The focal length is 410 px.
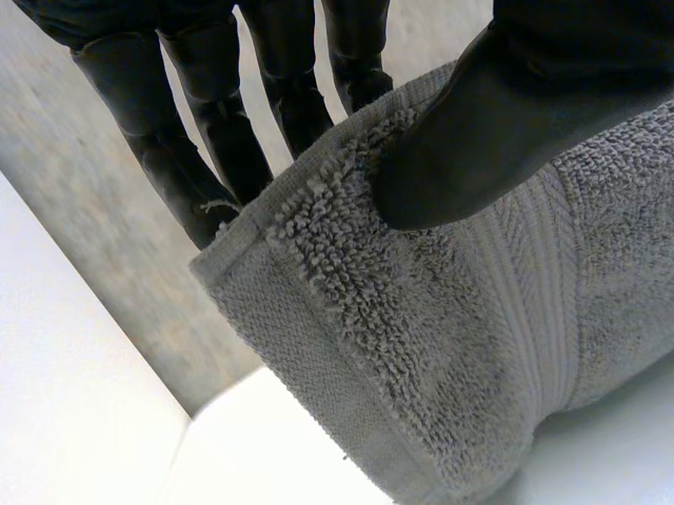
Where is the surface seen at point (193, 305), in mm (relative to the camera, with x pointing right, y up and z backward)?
(-243, -84, -693)

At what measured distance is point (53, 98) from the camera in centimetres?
62.5

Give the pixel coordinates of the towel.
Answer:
(443, 337)

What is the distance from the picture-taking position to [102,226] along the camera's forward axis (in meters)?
0.66

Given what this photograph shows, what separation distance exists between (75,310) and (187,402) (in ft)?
0.80

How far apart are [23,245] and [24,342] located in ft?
0.56

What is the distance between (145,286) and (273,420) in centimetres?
32.6

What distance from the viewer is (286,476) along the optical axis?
391mm

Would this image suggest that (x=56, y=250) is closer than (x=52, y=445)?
No

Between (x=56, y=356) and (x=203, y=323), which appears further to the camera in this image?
(x=203, y=323)

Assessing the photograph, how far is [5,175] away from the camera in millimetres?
627

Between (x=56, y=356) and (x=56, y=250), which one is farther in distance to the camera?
(x=56, y=250)

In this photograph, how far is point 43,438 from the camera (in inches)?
15.87

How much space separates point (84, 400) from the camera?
1.602 feet

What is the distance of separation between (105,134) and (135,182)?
0.278ft

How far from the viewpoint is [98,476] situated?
440 millimetres

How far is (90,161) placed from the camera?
644 millimetres

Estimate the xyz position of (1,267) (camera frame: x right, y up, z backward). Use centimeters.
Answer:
(-39.9, -1.4, -48.6)
